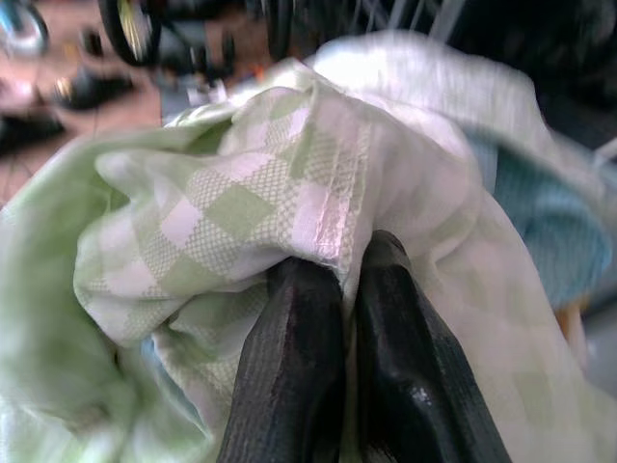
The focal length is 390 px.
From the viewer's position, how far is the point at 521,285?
0.124 metres

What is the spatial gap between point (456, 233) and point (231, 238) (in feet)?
0.236

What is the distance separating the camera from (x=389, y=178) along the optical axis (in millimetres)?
93

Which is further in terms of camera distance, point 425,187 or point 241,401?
point 425,187

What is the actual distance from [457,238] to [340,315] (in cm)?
6.5

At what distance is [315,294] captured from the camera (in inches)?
2.59

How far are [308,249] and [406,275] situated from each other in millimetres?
18

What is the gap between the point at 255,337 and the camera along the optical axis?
0.065 meters

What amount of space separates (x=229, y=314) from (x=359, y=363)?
39mm

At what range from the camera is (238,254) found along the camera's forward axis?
78mm

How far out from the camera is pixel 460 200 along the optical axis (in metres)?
0.121

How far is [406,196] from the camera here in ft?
0.330

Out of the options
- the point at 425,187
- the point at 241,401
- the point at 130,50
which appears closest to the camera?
the point at 241,401

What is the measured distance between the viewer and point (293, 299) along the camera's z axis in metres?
0.065

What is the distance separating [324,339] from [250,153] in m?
0.046

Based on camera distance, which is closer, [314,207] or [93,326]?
[314,207]

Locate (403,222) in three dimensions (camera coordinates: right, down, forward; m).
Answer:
(0.025, -0.001, 0.101)

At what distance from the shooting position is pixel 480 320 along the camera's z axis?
10.8 centimetres

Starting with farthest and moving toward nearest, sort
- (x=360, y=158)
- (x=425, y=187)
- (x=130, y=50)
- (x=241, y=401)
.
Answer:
1. (x=130, y=50)
2. (x=425, y=187)
3. (x=360, y=158)
4. (x=241, y=401)

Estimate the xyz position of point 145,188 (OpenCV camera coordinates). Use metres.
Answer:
(-0.042, -0.010, 0.100)

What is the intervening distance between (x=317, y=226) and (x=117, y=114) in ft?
4.031

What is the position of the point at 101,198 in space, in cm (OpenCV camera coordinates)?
(-6.3, -0.9, 11.9)

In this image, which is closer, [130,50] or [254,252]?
[254,252]
